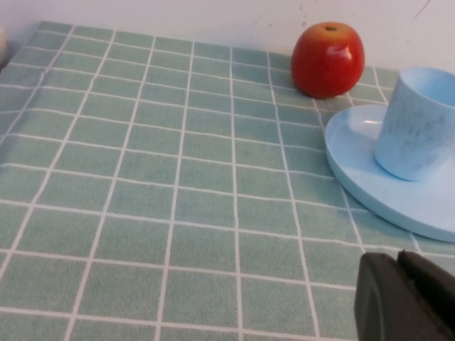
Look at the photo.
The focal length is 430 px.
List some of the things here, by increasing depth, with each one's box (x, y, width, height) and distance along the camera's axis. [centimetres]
light blue cup: [375, 67, 80, 114], 36.9 cm
light blue plate: [325, 104, 130, 138], 37.4 cm
red apple: [291, 22, 74, 77], 46.6 cm

